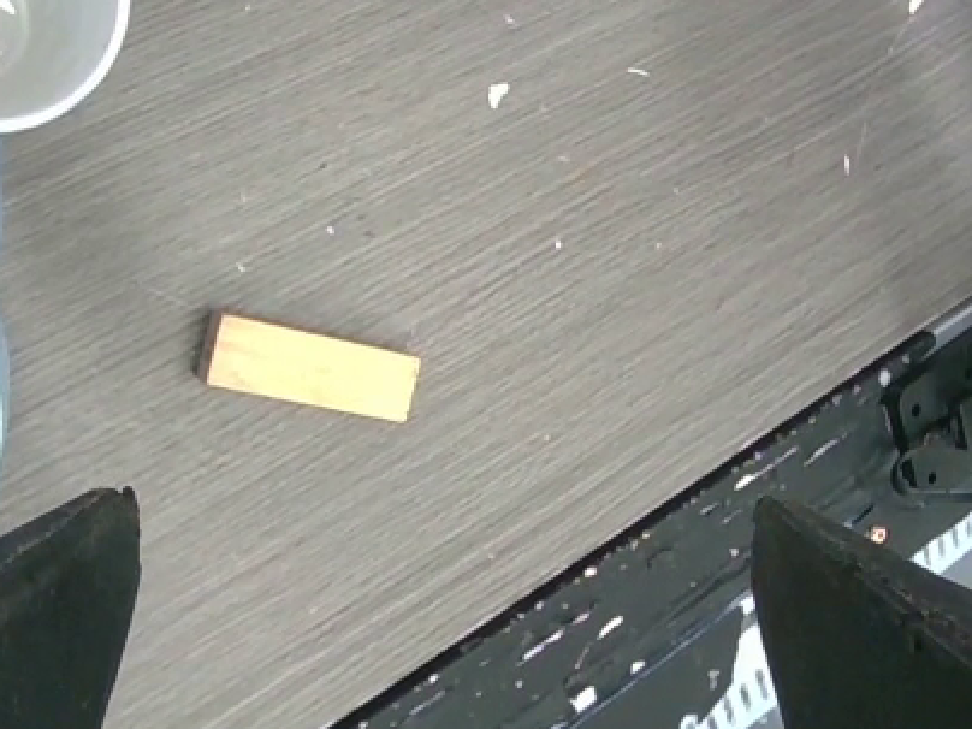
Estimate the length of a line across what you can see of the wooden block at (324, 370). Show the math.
True size ≈ 7.8 cm
Edge pixels: (200, 344), (414, 390)
Apparent size = √((414 - 200)² + (390 - 344)²) = 219 px
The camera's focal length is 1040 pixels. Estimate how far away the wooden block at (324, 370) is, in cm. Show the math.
Depth = focal length · true size / apparent size = 1040 · 7.8 / 219 = 37.0 cm
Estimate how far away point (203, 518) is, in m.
0.365
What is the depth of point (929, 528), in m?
0.544
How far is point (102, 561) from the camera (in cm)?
13.2
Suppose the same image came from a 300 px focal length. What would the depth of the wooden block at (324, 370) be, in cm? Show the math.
Depth = focal length · true size / apparent size = 300 · 7.8 / 219 = 10.7 cm
